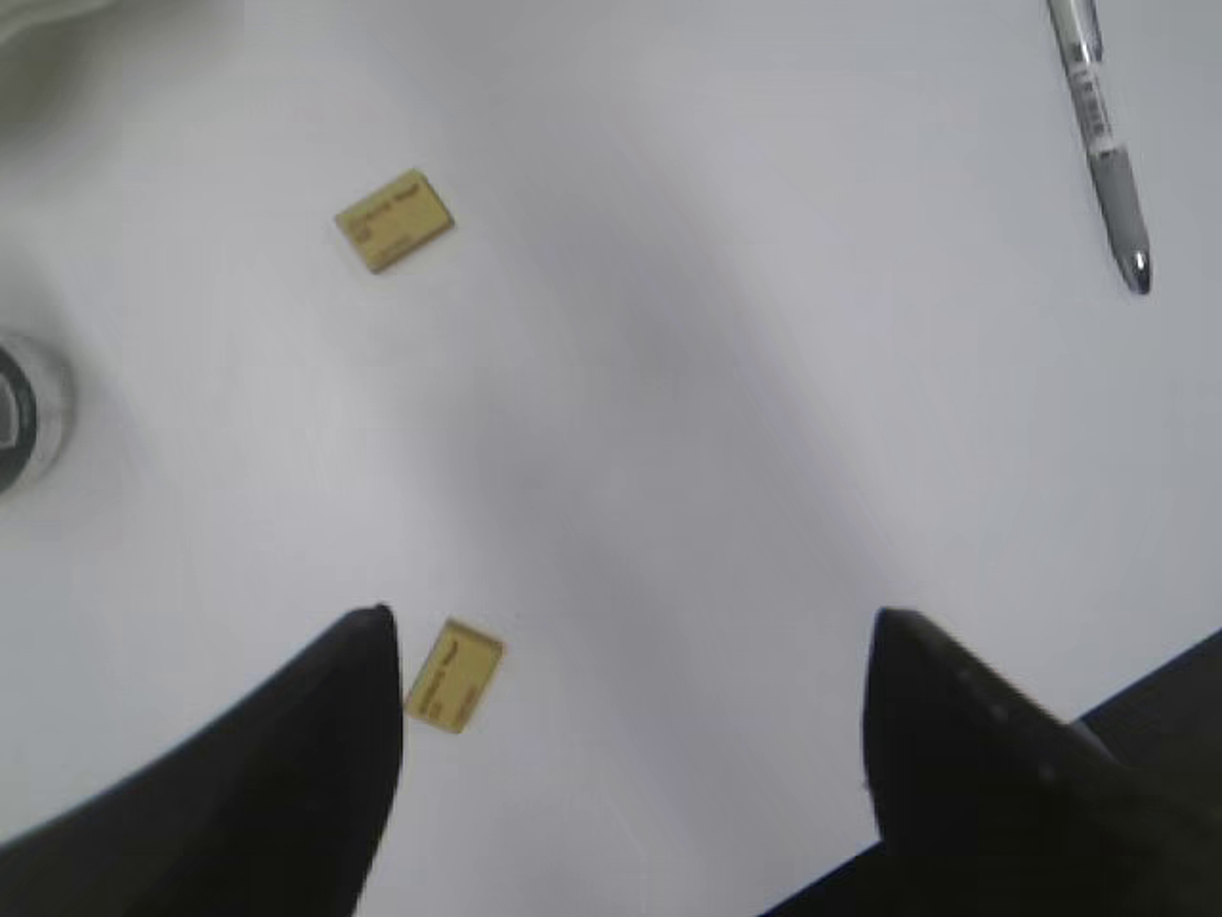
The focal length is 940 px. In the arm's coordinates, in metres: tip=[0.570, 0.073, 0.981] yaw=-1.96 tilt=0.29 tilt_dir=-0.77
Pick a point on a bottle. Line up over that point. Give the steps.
Bottle: pixel (35, 386)
Spot straight below the gripper: (560, 470)
Offset right in the picture ≈ -0.157 m
Offset up in the picture ≈ 0.027 m
Picture right, in the arm's axes = (cos(yaw), sin(yaw)) = (cos(-1.96), sin(-1.96)) = (-0.379, -0.925)
Picture up, in the arm's axes = (-sin(yaw), cos(yaw)) = (0.925, -0.379)
Move = offset right × picture right + offset up × picture up = -0.157 × (-0.379, -0.925) + 0.027 × (0.925, -0.379) = (0.084, 0.135) m
New position = tip + move = (0.570, 0.073) + (0.084, 0.135) = (0.654, 0.208) m
Distance to move = √(0.084² + 0.135²) = 0.159 m
Lined up before the move (within 0.02 m)? 0.159 ≥ 0.02, so no
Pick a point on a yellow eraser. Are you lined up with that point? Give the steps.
Yellow eraser: pixel (405, 214)
Spot straight below the gripper: (560, 470)
Offset right in the picture ≈ -0.050 m
Offset up in the picture ≈ 0.083 m
Picture right, in the arm's axes = (cos(yaw), sin(yaw)) = (cos(-1.96), sin(-1.96)) = (-0.379, -0.925)
Picture up, in the arm's axes = (-sin(yaw), cos(yaw)) = (0.925, -0.379)
Move = offset right × picture right + offset up × picture up = -0.050 × (-0.379, -0.925) + 0.083 × (0.925, -0.379) = (0.096, 0.015) m
New position = tip + move = (0.570, 0.073) + (0.096, 0.015) = (0.666, 0.088) m
Distance to move = √(0.096² + 0.015²) = 0.097 m
Lined up (within 0.02 m)? 0.097 ≥ 0.02, so no
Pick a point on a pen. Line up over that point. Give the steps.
Pen: pixel (1100, 157)
Spot straight below the gripper: (560, 470)
Offset right in the picture ≈ 0.188 m
Offset up in the picture ≈ 0.110 m
Picture right, in the arm's axes = (cos(yaw), sin(yaw)) = (cos(-1.96), sin(-1.96)) = (-0.379, -0.925)
Picture up, in the arm's axes = (-sin(yaw), cos(yaw)) = (0.925, -0.379)
Move = offset right × picture right + offset up × picture up = 0.188 × (-0.379, -0.925) + 0.110 × (0.925, -0.379) = (0.030, -0.216) m
New position = tip + move = (0.570, 0.073) + (0.030, -0.216) = (0.600, -0.143) m
Distance to move = √(0.030² + (-0.216)²) = 0.218 m
Lined up before the move (within 0.02 m)? 0.218 ≥ 0.02, so no
